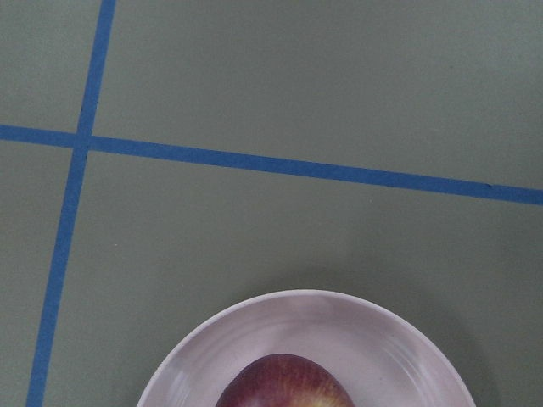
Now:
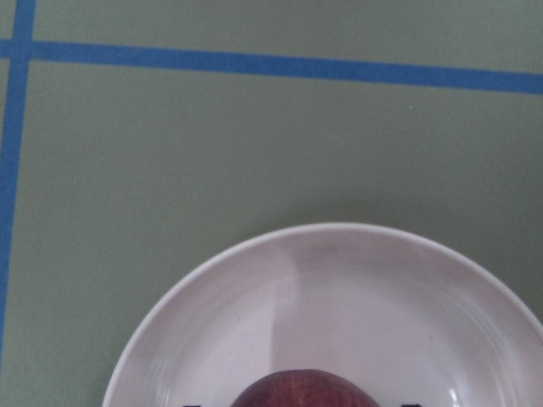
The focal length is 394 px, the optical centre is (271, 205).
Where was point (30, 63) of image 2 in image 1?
[89, 152]
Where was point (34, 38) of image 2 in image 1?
[93, 134]
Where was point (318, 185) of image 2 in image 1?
[301, 256]
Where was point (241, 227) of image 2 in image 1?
[240, 286]
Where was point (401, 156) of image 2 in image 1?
[364, 237]
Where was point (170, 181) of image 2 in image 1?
[188, 247]
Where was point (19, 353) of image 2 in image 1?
[61, 377]
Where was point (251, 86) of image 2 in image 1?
[254, 179]
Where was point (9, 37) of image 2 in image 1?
[74, 132]
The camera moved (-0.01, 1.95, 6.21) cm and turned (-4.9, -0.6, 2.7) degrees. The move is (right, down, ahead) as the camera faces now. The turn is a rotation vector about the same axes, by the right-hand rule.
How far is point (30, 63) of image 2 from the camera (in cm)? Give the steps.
In image 1: (89, 152)
Lens distortion: small
With the camera's turn undone = (89, 152) rotated by (4.9, 0.6, -2.7) degrees = (88, 126)
Shift in y = 126 − 63 = 63 px
Pixels from centre = 126 − 205 = -79 px
Depth = (focal length × move down − pixels from centre × move ahead) / shift = (394 × 1.95 − (-79) × 6.21) / 63 = (768.3 − (-490.59)) / 63 = 1258.89 / 63 = 20.0 cm
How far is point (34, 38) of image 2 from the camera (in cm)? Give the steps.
In image 1: (93, 134)
Lens distortion: small
With the camera's turn undone = (93, 134) rotated by (4.9, 0.6, -2.7) degrees = (91, 108)
Shift in y = 108 − 38 = 70 px
Pixels from centre = 108 − 205 = -97 px
Depth = (focal length × move down − pixels from centre × move ahead) / shift = (394 × 1.95 − (-97) × 6.21) / 70 = (768.3 − (-602.37)) / 70 = 1370.67 / 70 = 19.6 cm
